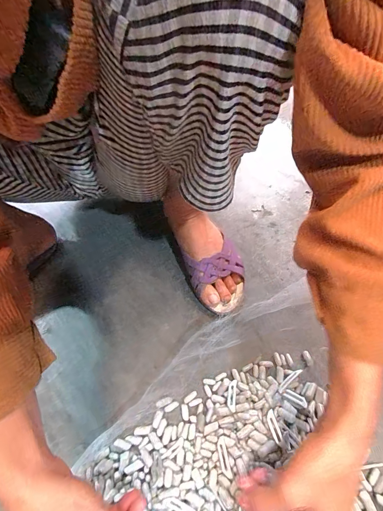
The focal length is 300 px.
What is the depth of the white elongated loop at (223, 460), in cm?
33.0
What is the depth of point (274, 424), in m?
0.340
